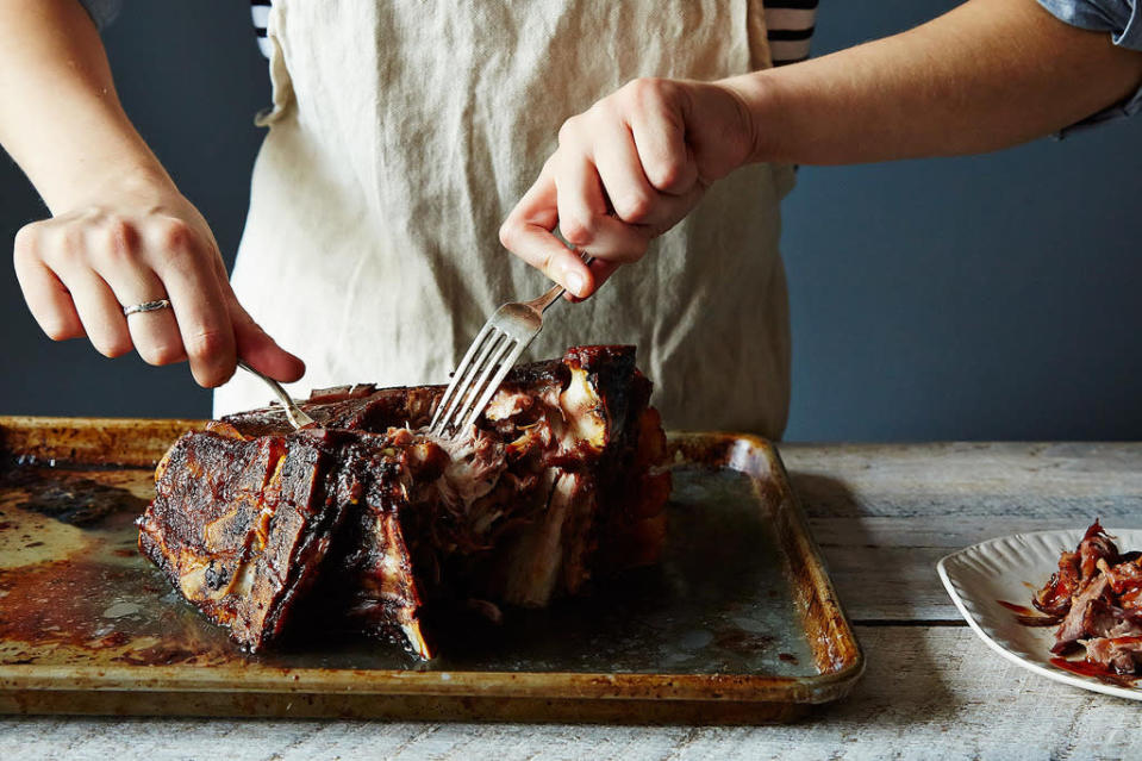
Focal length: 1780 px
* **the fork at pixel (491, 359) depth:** 803 millimeters
